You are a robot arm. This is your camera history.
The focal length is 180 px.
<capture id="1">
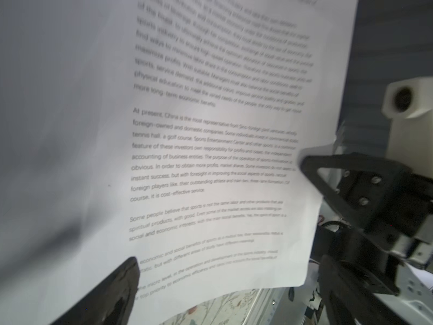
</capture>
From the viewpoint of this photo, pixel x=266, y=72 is 154 mm away.
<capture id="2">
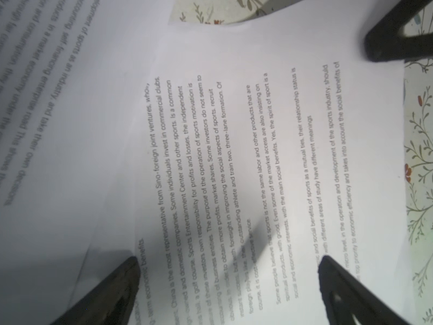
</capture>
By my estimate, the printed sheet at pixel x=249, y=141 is 121 mm from the camera.
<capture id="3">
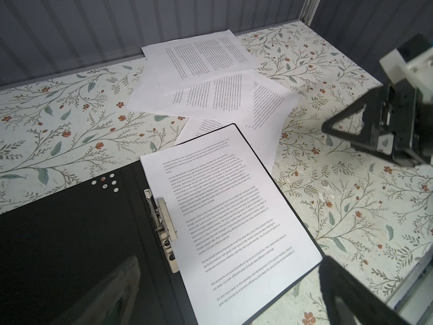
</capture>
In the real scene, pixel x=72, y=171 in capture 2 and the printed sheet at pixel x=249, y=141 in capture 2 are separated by 98 mm, point to point.
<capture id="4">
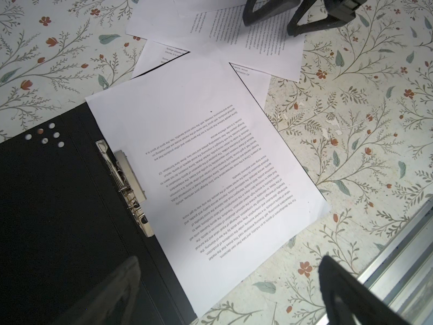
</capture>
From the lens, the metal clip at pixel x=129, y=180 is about 229 mm away.
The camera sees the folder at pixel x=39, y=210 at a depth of 240 mm.
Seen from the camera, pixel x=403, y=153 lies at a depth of 276 mm.
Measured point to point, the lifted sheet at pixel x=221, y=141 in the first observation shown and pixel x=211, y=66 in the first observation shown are 53 mm apart.
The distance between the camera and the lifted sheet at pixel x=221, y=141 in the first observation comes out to 150 mm.
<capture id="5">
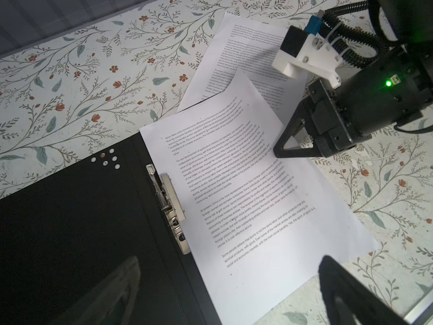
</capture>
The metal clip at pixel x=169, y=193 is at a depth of 259 mm.
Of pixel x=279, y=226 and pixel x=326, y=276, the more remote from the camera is pixel x=279, y=226.
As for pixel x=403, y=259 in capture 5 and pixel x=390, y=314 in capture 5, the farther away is pixel x=403, y=259 in capture 5.
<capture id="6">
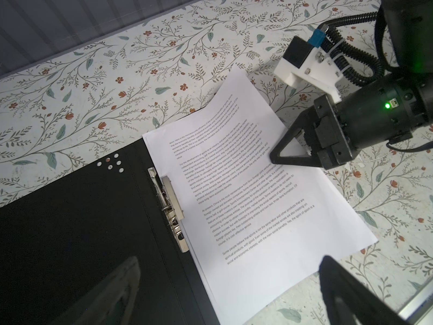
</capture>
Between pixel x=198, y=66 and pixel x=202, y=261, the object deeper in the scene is pixel x=198, y=66.
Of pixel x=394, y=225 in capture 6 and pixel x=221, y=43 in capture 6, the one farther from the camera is pixel x=221, y=43 in capture 6.
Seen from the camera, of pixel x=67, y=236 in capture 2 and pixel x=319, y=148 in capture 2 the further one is pixel x=319, y=148 in capture 2.
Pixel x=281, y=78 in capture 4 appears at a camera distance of 299 mm.
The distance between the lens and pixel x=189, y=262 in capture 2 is 109 mm.
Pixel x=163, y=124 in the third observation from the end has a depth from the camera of 269 mm.
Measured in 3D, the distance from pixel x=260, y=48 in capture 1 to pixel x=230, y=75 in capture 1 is 37 mm.
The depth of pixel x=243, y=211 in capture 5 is 265 mm.
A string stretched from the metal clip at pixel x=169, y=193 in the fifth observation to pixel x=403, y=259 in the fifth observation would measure 330 mm.
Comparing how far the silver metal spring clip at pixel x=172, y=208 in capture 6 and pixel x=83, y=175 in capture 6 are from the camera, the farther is pixel x=83, y=175 in capture 6.
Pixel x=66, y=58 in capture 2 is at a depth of 97 mm.
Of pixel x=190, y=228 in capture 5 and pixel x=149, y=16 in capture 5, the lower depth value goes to pixel x=190, y=228 in capture 5.
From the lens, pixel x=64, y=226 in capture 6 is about 295 mm away.
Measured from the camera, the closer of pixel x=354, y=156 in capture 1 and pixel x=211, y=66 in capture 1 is pixel x=211, y=66 in capture 1.
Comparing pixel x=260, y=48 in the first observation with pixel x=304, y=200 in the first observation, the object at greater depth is pixel x=304, y=200 in the first observation.
